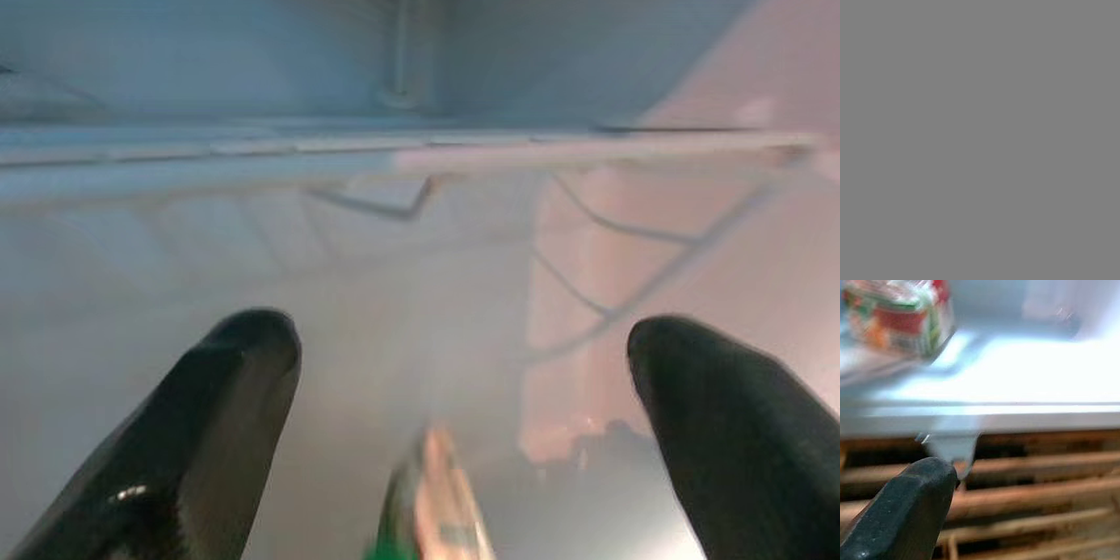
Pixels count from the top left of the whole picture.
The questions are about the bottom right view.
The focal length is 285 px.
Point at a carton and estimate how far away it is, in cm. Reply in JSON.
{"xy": [898, 316], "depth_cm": 22.7}
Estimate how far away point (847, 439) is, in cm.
20.4
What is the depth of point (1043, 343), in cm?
30.3
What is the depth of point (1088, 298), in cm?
32.5
